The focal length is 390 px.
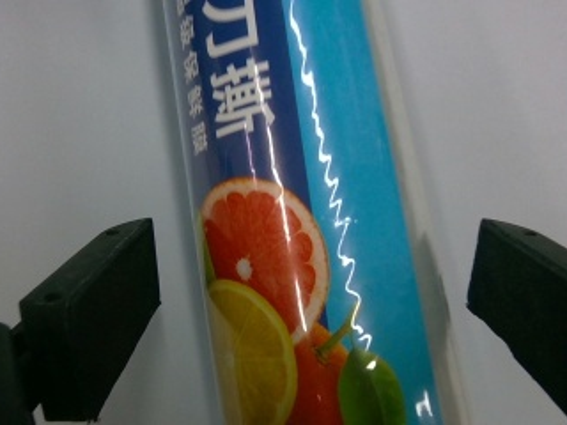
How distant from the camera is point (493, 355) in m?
0.14

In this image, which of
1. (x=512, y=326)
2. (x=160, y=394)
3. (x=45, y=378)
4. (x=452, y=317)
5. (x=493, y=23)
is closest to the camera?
(x=45, y=378)

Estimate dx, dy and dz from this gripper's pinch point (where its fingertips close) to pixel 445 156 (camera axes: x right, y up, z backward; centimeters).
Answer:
(5.5, 2.8, -3.7)

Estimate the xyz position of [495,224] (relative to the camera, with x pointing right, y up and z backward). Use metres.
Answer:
(0.048, -0.003, -0.088)

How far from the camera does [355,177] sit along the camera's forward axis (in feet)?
0.28

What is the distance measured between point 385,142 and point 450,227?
68mm

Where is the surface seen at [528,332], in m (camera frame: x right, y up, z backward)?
(0.049, -0.024, -0.077)

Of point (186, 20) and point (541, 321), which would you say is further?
point (186, 20)

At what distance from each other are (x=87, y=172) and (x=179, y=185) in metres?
0.03

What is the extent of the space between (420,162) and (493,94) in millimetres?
47

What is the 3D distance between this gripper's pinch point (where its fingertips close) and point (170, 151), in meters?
0.06

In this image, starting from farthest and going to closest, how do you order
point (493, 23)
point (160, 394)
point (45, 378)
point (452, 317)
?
point (493, 23)
point (452, 317)
point (160, 394)
point (45, 378)

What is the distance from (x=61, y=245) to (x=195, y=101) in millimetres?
68

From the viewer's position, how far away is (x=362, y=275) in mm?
81

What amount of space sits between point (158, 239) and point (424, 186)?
3.84 inches

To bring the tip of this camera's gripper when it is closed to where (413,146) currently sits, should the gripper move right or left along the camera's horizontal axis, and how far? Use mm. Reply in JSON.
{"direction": "right", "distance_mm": 42}

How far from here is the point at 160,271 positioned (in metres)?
0.12

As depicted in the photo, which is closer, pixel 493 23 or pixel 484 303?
pixel 484 303

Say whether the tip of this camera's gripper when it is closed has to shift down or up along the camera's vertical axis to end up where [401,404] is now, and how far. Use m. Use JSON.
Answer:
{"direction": "down", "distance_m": 0.033}

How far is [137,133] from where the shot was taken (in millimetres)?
132

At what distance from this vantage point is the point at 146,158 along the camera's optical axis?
0.13m

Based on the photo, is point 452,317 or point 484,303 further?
point 452,317

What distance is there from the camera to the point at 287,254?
0.08 meters

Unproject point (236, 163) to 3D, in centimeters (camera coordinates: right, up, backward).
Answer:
(-1.0, 1.1, -8.6)

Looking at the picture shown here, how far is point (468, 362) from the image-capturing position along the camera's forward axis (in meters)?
0.13

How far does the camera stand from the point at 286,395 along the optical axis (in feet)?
0.26

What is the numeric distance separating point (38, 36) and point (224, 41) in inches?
3.44
